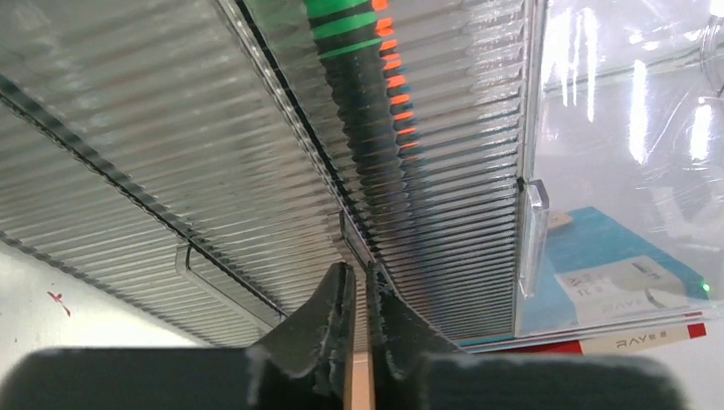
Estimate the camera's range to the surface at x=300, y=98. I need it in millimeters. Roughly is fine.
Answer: 102 millimeters
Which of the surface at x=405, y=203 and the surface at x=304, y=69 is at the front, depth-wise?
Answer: the surface at x=304, y=69
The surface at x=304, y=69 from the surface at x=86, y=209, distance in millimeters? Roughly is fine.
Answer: 82 millimeters
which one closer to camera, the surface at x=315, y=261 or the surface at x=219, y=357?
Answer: the surface at x=219, y=357
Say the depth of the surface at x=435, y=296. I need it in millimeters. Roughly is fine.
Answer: 188 millimeters
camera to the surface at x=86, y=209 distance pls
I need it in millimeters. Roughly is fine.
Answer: 128 millimeters
